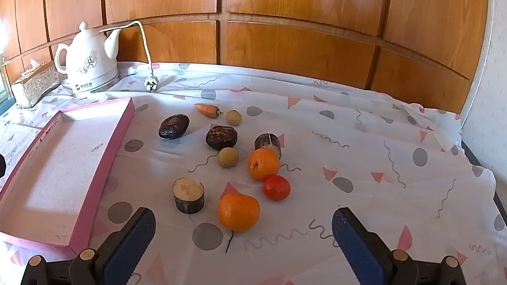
If this picture were rotated 90 degrees counterclockwise, which of the carrot or the small red fruit @ (276, 187) would be further left?
Answer:
The carrot.
Is the horizontal gap from the pink-rimmed empty tray @ (115, 138) to the left edge bigger than half the image width?
Answer:
No.
After exchanging the positions of the small red fruit @ (276, 187) and the carrot, would the camera see the carrot as the nearer of the two?
Answer:
Yes.
